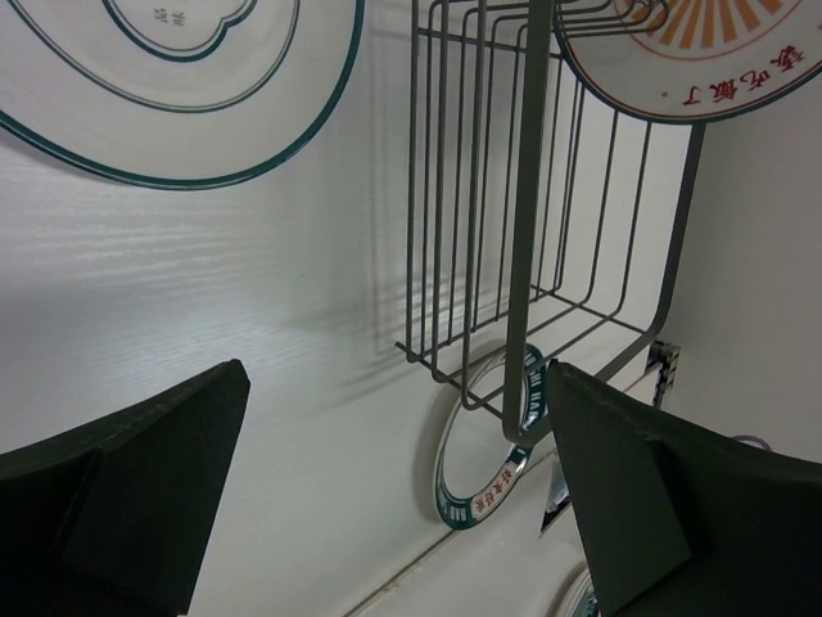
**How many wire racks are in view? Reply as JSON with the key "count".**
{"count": 1}

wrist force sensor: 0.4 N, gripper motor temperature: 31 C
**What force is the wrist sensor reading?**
0.4 N

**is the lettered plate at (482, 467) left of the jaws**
nope

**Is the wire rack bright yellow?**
No, it's grey.

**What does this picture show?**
A gripper's two dark fingers reach over a pale surface with a grey metal wire rack and several white plates with coloured rims, some bearing lettering.

